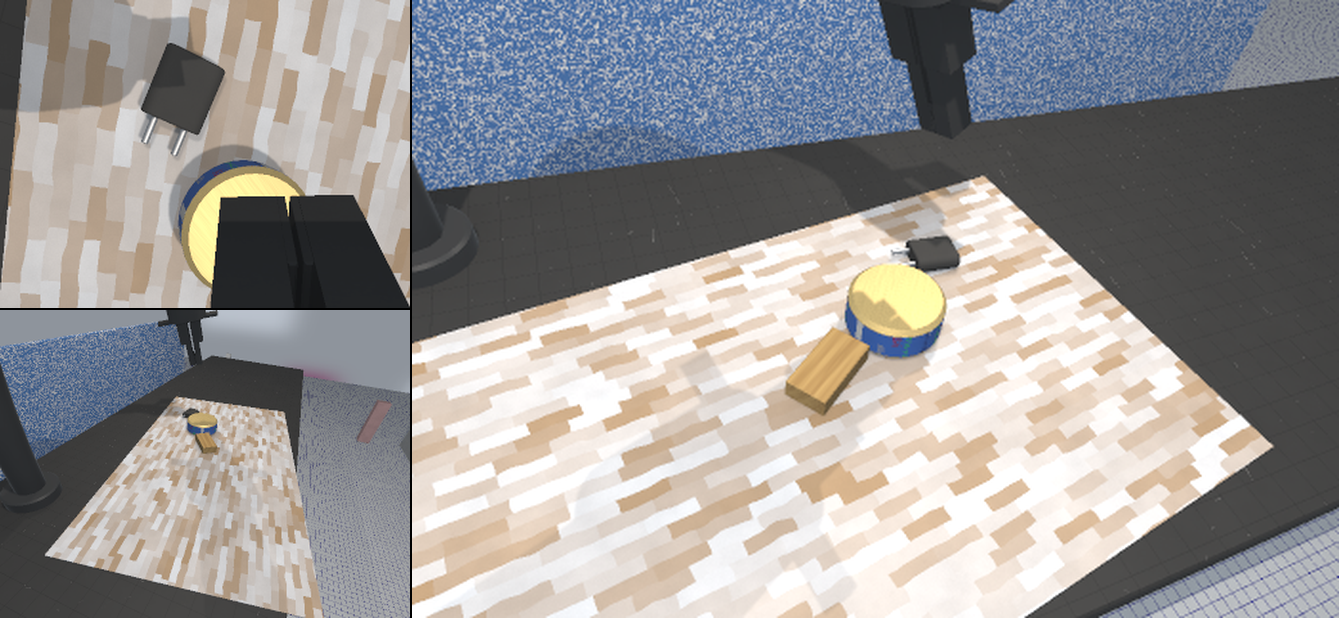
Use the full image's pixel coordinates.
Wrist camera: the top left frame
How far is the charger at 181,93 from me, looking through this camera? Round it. about 24 centimeters
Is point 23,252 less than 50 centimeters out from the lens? yep
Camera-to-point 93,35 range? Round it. about 25 centimeters
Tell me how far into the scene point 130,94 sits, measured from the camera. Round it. about 26 centimeters
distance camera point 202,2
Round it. about 26 centimeters
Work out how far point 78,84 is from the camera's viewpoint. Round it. about 25 centimeters
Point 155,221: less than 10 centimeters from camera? nope
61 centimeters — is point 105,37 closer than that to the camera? yep
